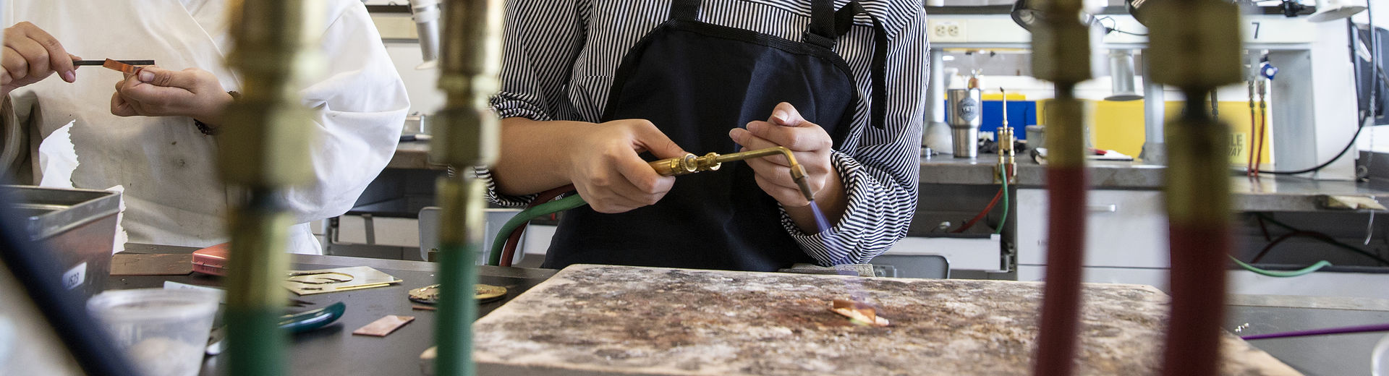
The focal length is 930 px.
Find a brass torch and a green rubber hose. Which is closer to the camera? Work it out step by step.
Brass torch: at (721, 158), depth ≈ 81.8 cm
Green rubber hose: at (527, 218), depth ≈ 98.3 cm
Comparison: 81.8 < 98.3
Closer to the camera: brass torch
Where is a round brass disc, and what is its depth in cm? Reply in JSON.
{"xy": [478, 293], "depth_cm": 80.7}
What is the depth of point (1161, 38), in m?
0.294
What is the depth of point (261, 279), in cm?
29.9
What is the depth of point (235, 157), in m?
0.291
